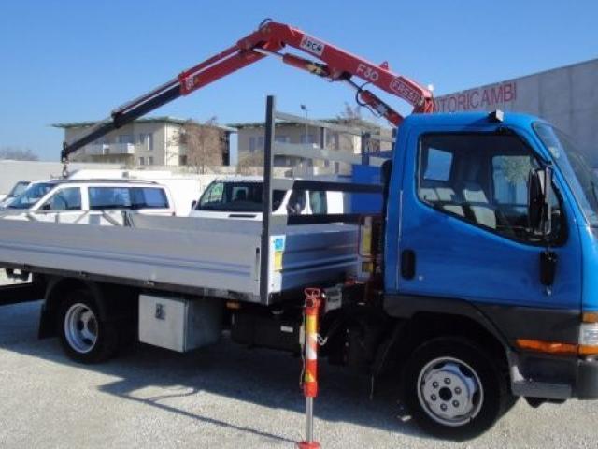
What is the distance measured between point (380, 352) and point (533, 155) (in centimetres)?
192

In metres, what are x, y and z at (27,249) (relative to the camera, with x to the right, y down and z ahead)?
(-2.99, 0.27, 7.46)

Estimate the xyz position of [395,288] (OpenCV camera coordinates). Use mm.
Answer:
(745, 493, 5219)

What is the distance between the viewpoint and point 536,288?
473cm

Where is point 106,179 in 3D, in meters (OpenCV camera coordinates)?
(-4.17, -0.98, 14.64)

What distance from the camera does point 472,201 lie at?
4.99 meters

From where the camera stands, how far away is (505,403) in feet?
16.6

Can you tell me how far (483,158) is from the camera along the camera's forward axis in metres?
4.98

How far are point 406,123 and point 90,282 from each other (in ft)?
12.4

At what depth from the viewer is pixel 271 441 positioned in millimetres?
5074

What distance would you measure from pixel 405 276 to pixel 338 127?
2027mm

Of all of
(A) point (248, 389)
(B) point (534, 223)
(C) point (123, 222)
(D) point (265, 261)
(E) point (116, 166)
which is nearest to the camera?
(B) point (534, 223)

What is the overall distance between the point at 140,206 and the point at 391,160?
9466 millimetres

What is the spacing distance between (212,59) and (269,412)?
6.23 m

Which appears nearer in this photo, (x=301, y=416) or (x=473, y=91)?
(x=301, y=416)

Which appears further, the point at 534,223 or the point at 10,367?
the point at 10,367

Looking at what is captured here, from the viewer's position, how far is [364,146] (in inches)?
290

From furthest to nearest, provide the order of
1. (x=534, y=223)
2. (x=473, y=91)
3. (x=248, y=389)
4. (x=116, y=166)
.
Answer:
(x=116, y=166), (x=473, y=91), (x=248, y=389), (x=534, y=223)

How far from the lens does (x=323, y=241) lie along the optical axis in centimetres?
616

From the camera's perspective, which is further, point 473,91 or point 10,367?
point 473,91

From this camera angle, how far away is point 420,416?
17.2 feet

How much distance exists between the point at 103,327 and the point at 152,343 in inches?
34.9

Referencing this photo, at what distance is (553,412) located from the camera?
18.8ft
